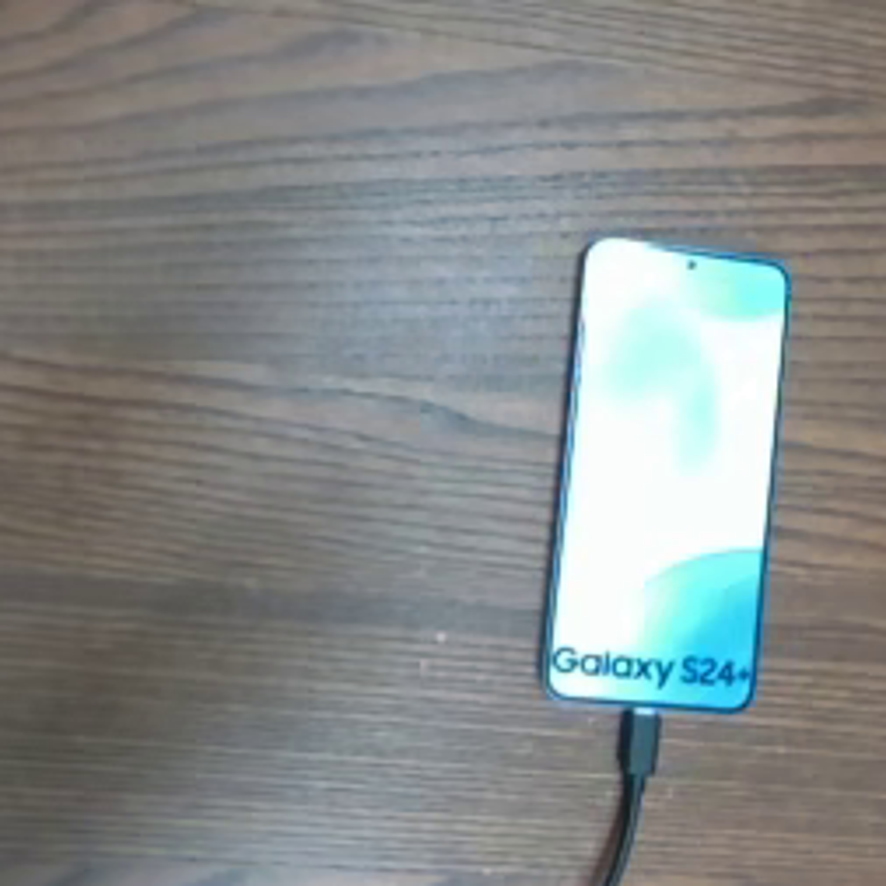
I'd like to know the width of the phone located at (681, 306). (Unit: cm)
Approx. 7.4 cm

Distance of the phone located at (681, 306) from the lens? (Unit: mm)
Approx. 400 mm

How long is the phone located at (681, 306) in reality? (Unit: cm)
Approx. 15.8 cm

